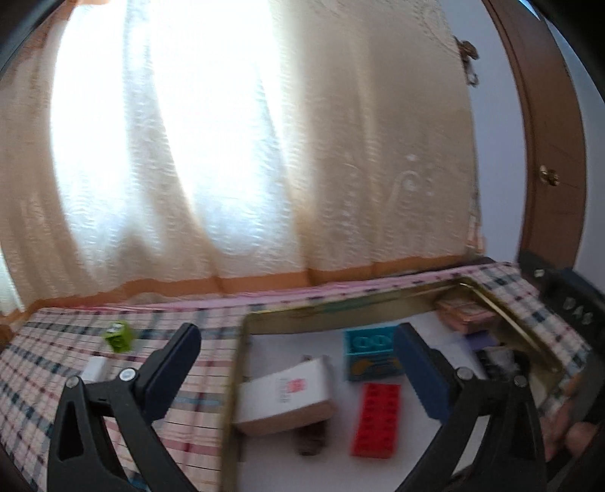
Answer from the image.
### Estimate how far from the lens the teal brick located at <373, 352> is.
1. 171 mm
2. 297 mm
1

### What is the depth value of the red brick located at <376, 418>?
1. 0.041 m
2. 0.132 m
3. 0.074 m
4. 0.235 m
2

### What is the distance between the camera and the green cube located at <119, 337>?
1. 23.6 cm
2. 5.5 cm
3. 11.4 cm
1

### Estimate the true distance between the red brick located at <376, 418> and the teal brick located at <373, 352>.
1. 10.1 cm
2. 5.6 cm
2

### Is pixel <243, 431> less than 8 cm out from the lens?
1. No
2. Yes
1

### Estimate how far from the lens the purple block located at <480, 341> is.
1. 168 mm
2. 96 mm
1

